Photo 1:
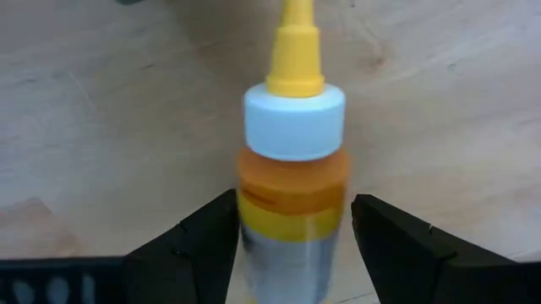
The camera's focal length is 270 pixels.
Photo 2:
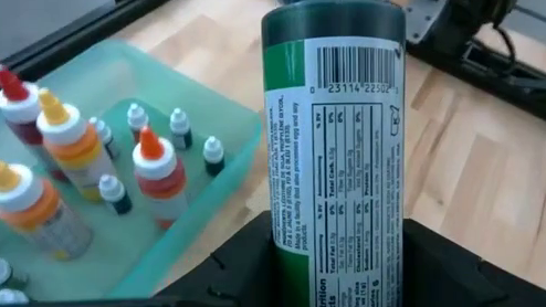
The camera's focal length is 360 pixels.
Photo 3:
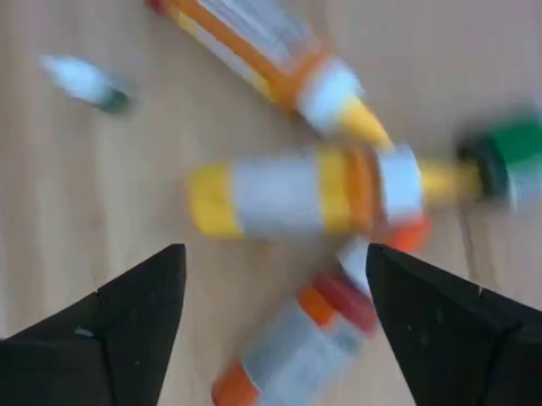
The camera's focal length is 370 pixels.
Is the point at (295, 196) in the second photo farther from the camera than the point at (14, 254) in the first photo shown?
no
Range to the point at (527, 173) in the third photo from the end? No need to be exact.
approximately 13cm
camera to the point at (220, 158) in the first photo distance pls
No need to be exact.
approximately 10cm
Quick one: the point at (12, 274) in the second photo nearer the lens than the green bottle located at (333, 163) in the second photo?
no
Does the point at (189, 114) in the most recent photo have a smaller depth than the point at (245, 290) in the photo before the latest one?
no
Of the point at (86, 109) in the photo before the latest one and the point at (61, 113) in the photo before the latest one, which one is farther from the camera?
the point at (86, 109) in the photo before the latest one
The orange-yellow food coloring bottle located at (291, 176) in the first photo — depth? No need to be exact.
approximately 8cm
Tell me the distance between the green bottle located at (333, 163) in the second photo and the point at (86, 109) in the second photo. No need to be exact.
approximately 37cm
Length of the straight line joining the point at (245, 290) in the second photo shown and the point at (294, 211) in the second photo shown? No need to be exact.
approximately 2cm
